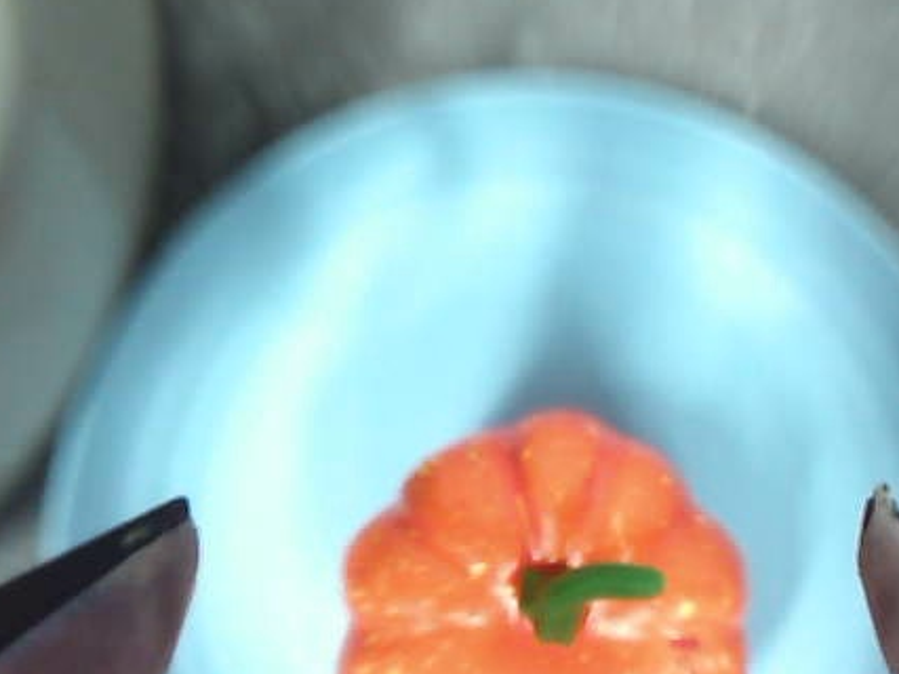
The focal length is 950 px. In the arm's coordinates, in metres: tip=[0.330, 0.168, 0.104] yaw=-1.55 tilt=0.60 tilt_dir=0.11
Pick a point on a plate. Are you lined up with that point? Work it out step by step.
Plate: pixel (466, 253)
Where the gripper would land if lowered straight down: (541, 530)
Error right in the picture ≈ -0.021 m
Error up in the picture ≈ 0.067 m
Picture right, in the arm's axes = (cos(yaw), sin(yaw)) = (cos(-1.55), sin(-1.55)) = (0.021, -1.000)
Picture up, in the arm's axes = (-sin(yaw), cos(yaw)) = (1.000, 0.021)
Move = error right × picture right + error up × picture up = -0.021 × (0.021, -1.000) + 0.067 × (1.000, 0.021) = (0.067, 0.022) m
Target = tip + move = (0.330, 0.168) + (0.067, 0.022) = (0.397, 0.190) m
Length of the move = √(0.067² + 0.022²) = 0.071 m
Lined up (within 0.02 m)? 0.071 ≥ 0.02, so no
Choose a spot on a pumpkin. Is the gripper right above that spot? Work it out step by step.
Pumpkin: pixel (546, 595)
Where the gripper would land if lowered straight down: (541, 530)
Error right in the picture ≈ 0.002 m
Error up in the picture ≈ -0.010 m
Picture right, in the arm's axes = (cos(yaw), sin(yaw)) = (cos(-1.55), sin(-1.55)) = (0.021, -1.000)
Picture up, in the arm's axes = (-sin(yaw), cos(yaw)) = (1.000, 0.021)
Move = error right × picture right + error up × picture up = 0.002 × (0.021, -1.000) + (-0.010) × (1.000, 0.021) = (-0.010, -0.002) m
Target = tip + move = (0.330, 0.168) + (-0.010, -0.002) = (0.320, 0.166) m
Length of the move = √((-0.010)² + (-0.002)²) = 0.010 m
Lined up (within 0.02 m)? 0.010 < 0.02, so yes
